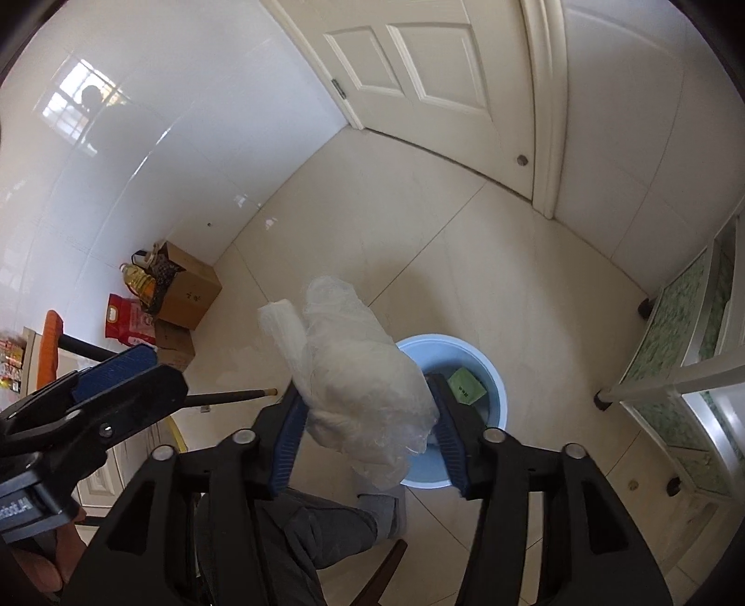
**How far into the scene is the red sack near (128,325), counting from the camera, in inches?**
37.0 in.

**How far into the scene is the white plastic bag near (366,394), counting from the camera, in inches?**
3.5 in.

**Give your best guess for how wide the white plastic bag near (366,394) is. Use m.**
0.039 m.

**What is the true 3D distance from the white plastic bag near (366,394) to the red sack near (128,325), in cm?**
134.7 cm.

